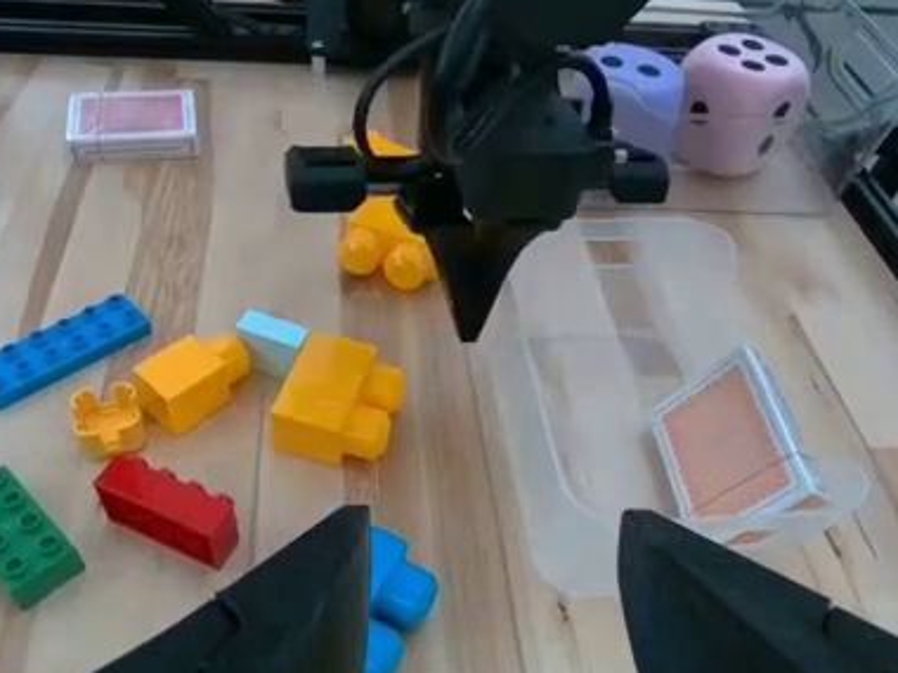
If this picture were projected onto a screen, which side would the blue brick @ column 86, row 336 be on for the audience in front: right or left? left
If the right side of the image is trimmed away right up to the gripper, is the blue brick @ column 86, row 336 removed? no
